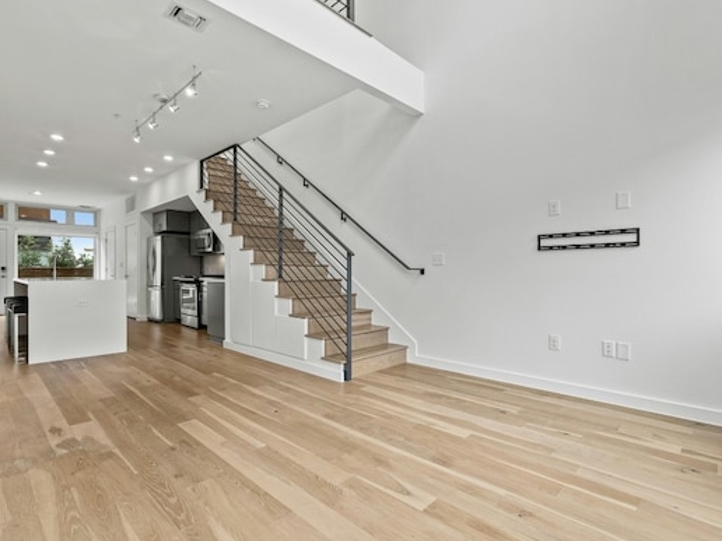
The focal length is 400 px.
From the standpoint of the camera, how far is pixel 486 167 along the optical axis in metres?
3.62

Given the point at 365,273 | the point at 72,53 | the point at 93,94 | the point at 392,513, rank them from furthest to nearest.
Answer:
the point at 365,273, the point at 93,94, the point at 72,53, the point at 392,513

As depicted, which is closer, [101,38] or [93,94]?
[101,38]

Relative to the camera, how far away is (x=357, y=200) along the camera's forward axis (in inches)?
188

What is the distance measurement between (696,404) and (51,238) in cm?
1190

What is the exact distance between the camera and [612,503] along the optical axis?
1.68 metres

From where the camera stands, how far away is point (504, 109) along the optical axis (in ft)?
11.6

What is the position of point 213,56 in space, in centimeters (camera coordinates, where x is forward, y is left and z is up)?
(299, 111, 160)

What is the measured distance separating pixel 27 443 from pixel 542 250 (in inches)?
147

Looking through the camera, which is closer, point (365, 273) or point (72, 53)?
point (72, 53)

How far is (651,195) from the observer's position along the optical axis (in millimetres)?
2778

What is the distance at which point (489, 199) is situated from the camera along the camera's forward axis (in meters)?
3.61

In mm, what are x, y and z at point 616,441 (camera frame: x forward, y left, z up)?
(2302, -1482, -991)

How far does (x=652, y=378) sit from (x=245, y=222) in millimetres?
4810

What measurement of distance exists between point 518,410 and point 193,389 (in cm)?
252

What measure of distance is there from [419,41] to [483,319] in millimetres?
2982

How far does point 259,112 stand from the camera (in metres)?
4.07

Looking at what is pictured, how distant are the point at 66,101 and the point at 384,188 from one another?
3.16 metres

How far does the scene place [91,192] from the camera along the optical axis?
772 cm

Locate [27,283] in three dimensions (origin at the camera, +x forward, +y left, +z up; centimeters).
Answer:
(436, 368, -14)

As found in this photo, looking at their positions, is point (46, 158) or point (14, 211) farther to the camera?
point (14, 211)

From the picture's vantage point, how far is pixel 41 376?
3.63m

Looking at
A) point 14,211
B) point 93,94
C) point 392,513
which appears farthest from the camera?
point 14,211
